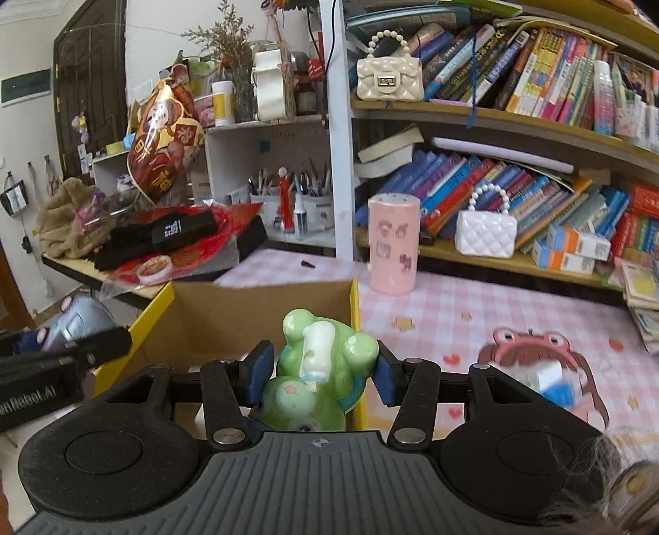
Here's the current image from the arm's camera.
the whole pink cylinder long side:
17.3 centimetres.
sensor-to-box at x=561, y=238 distance:
46.7 centimetres.
the whole pink cylinder or the bookshelf at x=442, y=250 farther away:
The bookshelf.
